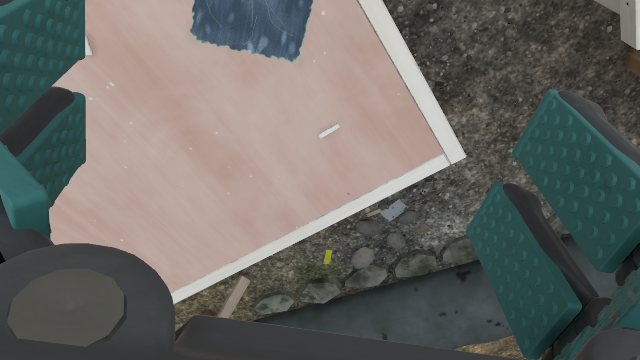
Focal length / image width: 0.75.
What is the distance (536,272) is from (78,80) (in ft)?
1.76

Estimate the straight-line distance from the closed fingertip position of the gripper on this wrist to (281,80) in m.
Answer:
0.43

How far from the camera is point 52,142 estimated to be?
0.351 ft

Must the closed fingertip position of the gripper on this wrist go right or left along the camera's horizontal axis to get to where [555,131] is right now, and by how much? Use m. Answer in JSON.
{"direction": "right", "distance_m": 0.060}

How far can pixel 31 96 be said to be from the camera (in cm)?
9.2

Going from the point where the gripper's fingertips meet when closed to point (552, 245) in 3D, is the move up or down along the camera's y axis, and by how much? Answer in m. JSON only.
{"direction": "down", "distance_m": 0.031}

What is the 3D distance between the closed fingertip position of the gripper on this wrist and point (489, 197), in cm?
5.7

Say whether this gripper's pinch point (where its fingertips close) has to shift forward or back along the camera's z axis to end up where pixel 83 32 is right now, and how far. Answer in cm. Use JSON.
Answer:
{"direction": "back", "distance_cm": 1.9}

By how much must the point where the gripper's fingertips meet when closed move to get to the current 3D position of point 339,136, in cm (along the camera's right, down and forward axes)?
(2.6, -3.8, 45.7)

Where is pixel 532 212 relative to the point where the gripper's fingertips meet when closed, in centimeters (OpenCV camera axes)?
(5.9, 2.3, 0.2)

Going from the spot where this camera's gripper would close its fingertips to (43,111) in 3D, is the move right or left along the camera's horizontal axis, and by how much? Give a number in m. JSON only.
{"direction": "left", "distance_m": 0.059}

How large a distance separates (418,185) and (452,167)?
0.366 feet

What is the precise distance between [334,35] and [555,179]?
0.43 m

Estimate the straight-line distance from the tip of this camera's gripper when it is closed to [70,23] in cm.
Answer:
5.9

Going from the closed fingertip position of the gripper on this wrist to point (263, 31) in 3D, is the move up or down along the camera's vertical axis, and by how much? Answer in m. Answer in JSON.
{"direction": "up", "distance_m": 0.140}

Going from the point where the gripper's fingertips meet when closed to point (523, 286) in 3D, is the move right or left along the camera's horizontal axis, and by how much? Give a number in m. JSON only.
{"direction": "right", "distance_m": 0.053}

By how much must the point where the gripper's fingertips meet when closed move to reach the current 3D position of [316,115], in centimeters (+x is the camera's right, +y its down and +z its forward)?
(-0.2, -6.1, 44.0)

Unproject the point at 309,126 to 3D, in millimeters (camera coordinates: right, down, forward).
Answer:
(-12, -63, 576)

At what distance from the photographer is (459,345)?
162.9 cm

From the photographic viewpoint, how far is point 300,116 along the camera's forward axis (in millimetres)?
568
